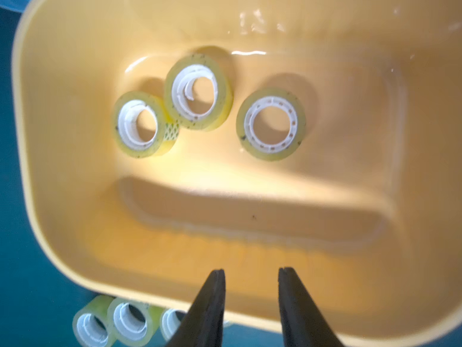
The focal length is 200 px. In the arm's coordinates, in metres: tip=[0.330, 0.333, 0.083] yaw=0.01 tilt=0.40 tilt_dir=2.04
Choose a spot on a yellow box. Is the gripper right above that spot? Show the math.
Yellow box: pixel (54, 224)
Going straight down, the gripper lands at: (262, 233)
Gap right in the picture ≈ -0.124 m
Gap up in the picture ≈ 0.016 m
Picture right, in the arm's axes = (cos(yaw), sin(yaw)) = (cos(0.01), sin(0.01)) = (1.000, 0.010)
Picture up, in the arm's axes = (-sin(yaw), cos(yaw)) = (-0.010, 1.000)
Move = gap right × picture right + gap up × picture up = -0.124 × (1.000, 0.010) + 0.016 × (-0.010, 1.000) = (-0.124, 0.015) m
Goal = tip + move = (0.330, 0.333) + (-0.124, 0.015) = (0.206, 0.348) m
Distance to move = √((-0.124)² + 0.015²) = 0.125 m
Lined up (within 0.02 m)? 0.125 ≥ 0.02, so no
